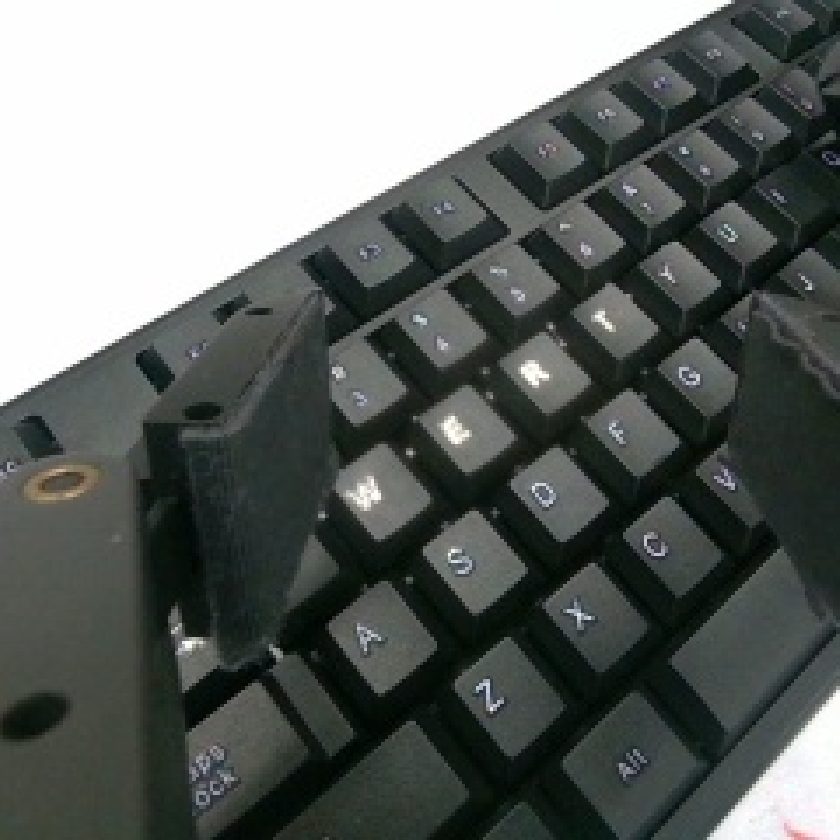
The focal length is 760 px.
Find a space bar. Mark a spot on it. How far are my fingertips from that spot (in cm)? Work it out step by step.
Where the fingertips would meet: pixel (517, 386), depth ≈ 10.8 cm
Space bar: pixel (764, 635), depth ≈ 12.6 cm
Ahead = object depth − fingertip depth = 12.6 − 10.8 = 1.8 cm
Right of the fingertips ≈ 4.2 cm
Down from the fingertips ≈ 4.0 cm
Distance = √(ahead² + right² + down²) = √(1.8² + 4.2² + 4.0²) = 6.1 cm
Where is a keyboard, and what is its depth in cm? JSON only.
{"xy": [547, 673], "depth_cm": 12.0}
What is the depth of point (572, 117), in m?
0.17
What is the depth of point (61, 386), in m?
0.13
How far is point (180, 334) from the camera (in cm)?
13.7
